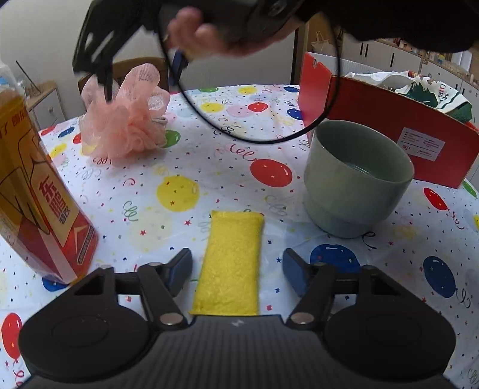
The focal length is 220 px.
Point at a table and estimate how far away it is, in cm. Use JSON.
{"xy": [185, 167], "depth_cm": 24.5}
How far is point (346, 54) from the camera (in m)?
1.83
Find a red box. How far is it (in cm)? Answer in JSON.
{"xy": [389, 119], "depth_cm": 19.3}
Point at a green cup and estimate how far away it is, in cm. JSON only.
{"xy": [356, 179], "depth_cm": 12.7}
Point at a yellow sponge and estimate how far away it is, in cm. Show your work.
Pixel: (230, 263)
Edge pixels: (202, 261), (259, 265)
Size in pixels = sqrt((259 - 202)^2 + (265 - 261)^2) = 57 px
Real size: about 4.1 cm
Depth = focal length * real size / size in pixels = 220 * 4.1 / 57 = 15.8 cm
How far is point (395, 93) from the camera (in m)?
0.17
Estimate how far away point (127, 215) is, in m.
0.19
